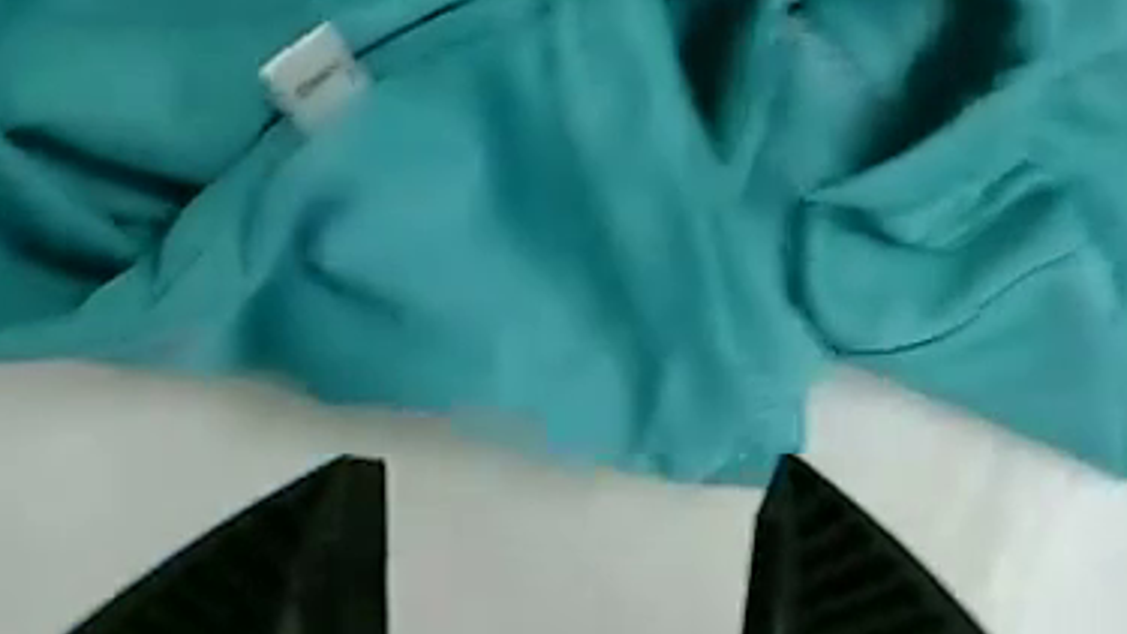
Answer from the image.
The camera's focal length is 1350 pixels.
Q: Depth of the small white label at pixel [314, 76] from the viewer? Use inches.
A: About 9.0 inches.
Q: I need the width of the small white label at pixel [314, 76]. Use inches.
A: About 0.6 inches.
